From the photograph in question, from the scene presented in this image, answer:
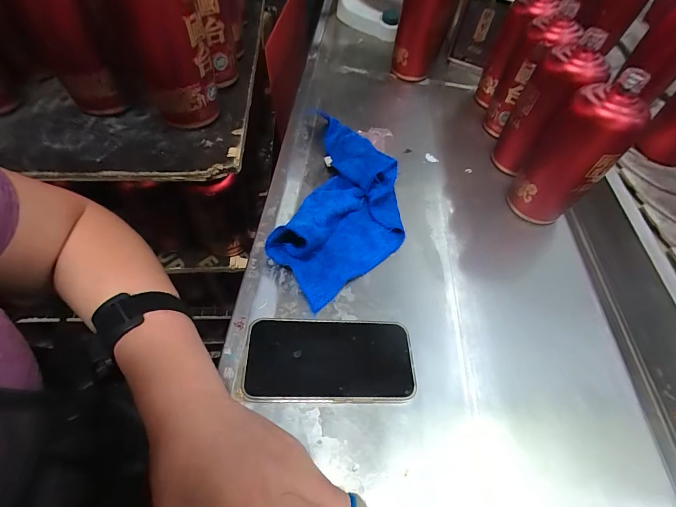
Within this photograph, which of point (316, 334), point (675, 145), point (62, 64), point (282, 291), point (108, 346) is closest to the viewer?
point (108, 346)

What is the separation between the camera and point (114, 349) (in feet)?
0.802

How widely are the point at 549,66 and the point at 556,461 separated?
51.2 centimetres

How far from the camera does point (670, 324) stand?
0.364 meters

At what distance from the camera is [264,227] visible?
401 millimetres

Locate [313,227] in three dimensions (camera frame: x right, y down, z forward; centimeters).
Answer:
(-2.8, -2.9, 37.4)

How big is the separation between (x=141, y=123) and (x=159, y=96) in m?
0.045

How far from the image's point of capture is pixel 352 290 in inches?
14.67

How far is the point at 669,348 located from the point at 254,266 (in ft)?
1.506

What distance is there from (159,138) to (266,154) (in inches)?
12.84

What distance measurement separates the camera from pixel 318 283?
0.367m

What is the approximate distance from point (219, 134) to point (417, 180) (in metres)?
0.283

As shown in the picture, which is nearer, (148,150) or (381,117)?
(148,150)

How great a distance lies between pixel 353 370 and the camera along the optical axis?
310mm

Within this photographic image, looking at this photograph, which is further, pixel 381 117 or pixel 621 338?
pixel 381 117

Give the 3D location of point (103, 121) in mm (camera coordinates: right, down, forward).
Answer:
(-302, -169, 432)

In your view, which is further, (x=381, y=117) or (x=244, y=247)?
(x=381, y=117)

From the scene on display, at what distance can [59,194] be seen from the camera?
0.291m

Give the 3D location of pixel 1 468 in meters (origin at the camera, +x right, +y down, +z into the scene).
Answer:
(-0.169, 0.108, 0.169)

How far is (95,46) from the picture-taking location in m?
0.400

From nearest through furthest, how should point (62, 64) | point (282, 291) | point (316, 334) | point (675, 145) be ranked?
point (316, 334)
point (282, 291)
point (62, 64)
point (675, 145)

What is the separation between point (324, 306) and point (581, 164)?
1.108 ft

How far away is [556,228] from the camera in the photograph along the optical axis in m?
0.463
